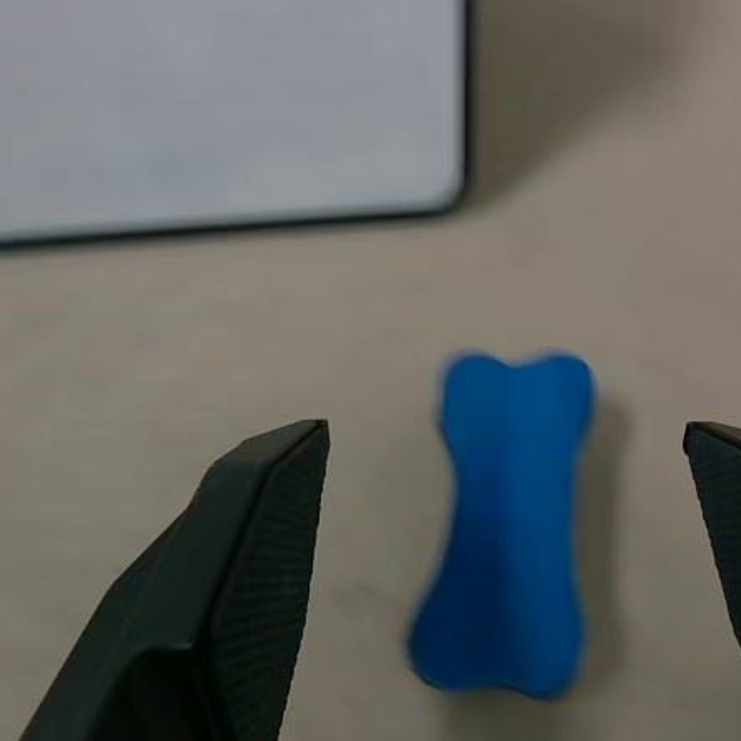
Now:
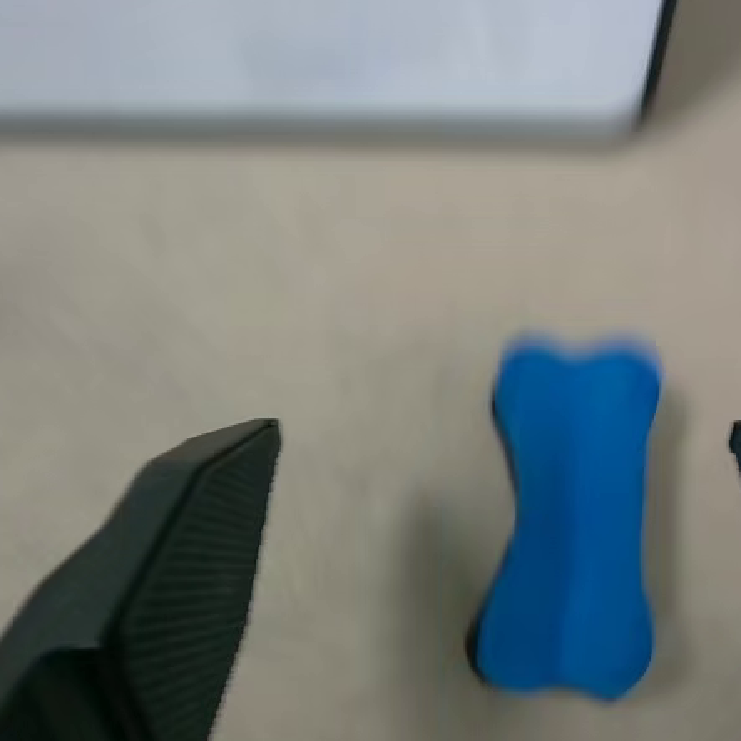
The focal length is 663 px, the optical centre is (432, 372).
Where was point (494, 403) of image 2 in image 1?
moved
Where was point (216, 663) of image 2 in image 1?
on the gripper
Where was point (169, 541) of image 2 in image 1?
on the gripper
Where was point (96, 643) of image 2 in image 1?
on the gripper
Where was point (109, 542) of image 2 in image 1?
on the gripper
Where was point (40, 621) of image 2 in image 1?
on the gripper
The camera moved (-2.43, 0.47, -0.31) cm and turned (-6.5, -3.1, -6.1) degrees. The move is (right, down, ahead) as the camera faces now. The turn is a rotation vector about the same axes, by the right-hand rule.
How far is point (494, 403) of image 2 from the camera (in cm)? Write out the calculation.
Same point in image 1: it moved, so can't triangulate
Depth by eye ≈ 14.2 cm
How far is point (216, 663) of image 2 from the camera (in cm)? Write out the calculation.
Same point in image 1: it moves with the camera, so can't triangulate
Depth by eye ≈ 7.3 cm
